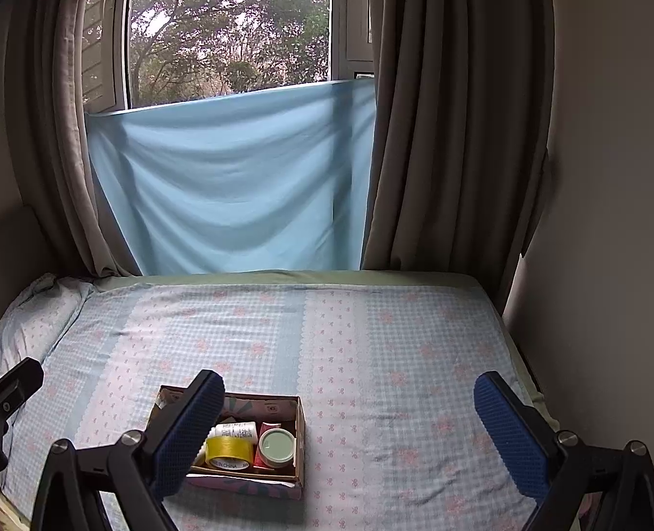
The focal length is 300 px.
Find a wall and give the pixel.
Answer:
(638, 201)

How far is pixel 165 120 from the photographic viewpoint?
90.4 centimetres

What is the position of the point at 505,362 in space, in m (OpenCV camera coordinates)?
(0.466, 0.247, 0.653)

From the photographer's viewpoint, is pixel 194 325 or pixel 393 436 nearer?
pixel 393 436

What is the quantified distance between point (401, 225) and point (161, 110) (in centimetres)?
97.6

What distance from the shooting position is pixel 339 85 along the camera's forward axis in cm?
85.2

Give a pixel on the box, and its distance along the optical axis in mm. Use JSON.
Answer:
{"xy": [301, 436], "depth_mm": 467}

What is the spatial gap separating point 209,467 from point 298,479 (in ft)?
0.601

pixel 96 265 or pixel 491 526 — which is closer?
pixel 491 526

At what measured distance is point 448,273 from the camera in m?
0.983

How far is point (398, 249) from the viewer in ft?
3.213

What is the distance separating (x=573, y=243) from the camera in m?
0.629

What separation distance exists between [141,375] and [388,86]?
1.021 metres

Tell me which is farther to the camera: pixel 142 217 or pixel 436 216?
pixel 142 217

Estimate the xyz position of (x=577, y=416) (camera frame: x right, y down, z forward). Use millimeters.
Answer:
(681, 400, 517)

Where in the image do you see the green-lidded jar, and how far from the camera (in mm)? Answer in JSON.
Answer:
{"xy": [276, 446], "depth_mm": 447}

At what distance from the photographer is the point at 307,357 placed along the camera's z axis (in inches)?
27.96

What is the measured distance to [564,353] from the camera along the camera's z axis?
24.96 inches

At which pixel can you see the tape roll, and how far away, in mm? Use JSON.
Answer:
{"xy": [228, 451], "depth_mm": 433}

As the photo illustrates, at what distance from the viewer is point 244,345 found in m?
0.743

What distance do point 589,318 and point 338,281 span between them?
769 mm
